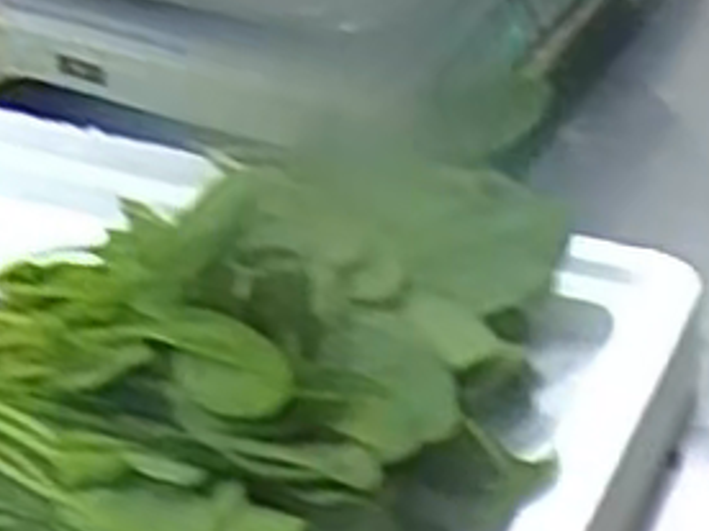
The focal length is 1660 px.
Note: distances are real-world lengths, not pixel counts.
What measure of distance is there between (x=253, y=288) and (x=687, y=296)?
18.1 cm

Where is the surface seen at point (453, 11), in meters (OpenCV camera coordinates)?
(0.044, -0.112, 0.724)

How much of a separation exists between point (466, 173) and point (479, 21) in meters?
0.115

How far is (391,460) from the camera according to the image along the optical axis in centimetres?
51.9

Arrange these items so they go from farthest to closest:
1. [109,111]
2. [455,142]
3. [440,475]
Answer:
[109,111] → [455,142] → [440,475]

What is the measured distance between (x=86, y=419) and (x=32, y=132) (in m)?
0.264

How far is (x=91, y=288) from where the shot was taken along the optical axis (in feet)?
2.039

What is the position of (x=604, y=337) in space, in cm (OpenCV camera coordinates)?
(9.8, 2.8, 65.2)

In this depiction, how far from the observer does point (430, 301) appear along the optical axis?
597 millimetres

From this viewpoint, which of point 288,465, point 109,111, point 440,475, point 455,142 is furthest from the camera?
point 109,111

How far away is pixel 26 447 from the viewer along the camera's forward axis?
53.9 cm

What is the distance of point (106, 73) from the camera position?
0.760m

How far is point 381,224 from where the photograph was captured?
61.5 centimetres

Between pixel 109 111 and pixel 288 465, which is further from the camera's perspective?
pixel 109 111

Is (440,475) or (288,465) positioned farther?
(440,475)

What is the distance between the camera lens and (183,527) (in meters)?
0.499

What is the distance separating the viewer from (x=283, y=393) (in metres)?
0.487

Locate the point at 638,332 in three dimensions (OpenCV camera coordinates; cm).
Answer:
(11.1, 2.6, 65.1)

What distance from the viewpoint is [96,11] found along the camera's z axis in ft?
2.419

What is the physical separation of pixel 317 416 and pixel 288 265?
8.7 cm

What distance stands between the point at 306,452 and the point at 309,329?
0.074 meters

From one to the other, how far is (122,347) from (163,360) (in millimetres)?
16
